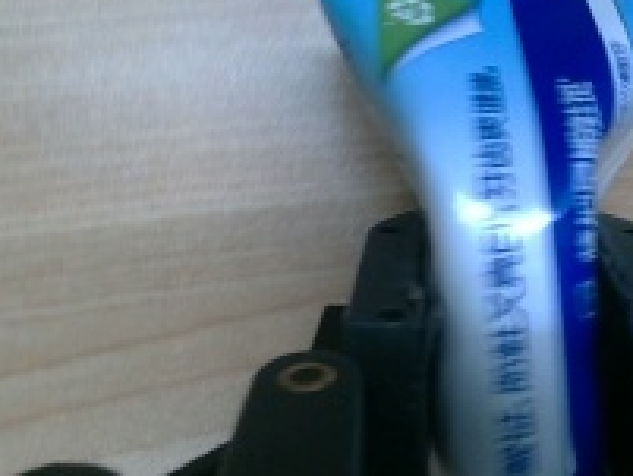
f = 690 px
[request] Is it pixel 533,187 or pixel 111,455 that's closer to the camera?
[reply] pixel 533,187
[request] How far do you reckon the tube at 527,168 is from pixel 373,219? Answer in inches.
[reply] about 1.7 in
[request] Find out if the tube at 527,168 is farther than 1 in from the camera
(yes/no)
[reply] yes
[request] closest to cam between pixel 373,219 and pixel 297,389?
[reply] pixel 297,389
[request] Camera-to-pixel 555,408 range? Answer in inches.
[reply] about 3.0 in
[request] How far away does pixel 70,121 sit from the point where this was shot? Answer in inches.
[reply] about 4.9 in
